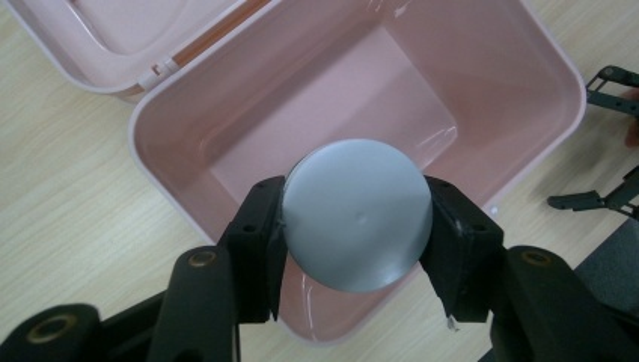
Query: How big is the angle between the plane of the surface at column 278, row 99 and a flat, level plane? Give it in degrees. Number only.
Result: 1
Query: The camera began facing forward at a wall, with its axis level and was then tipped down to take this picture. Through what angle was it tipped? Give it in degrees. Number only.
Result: 82
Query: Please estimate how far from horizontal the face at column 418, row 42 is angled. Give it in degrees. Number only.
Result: 83
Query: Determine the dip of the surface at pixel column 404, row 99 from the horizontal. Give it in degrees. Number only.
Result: 0
